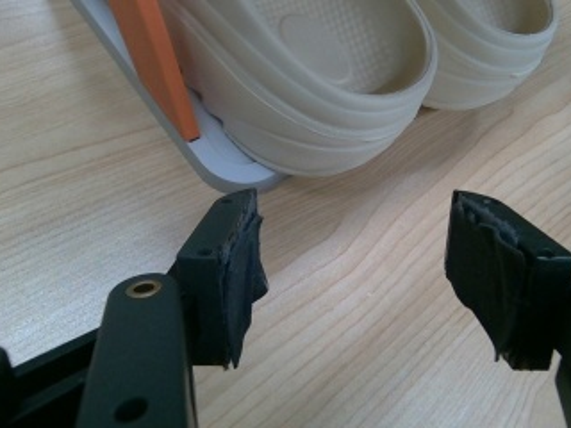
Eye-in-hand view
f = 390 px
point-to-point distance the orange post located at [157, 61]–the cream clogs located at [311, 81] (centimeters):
5.9
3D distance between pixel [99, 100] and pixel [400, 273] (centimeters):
15.8
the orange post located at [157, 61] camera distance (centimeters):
14.6
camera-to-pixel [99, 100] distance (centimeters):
17.8
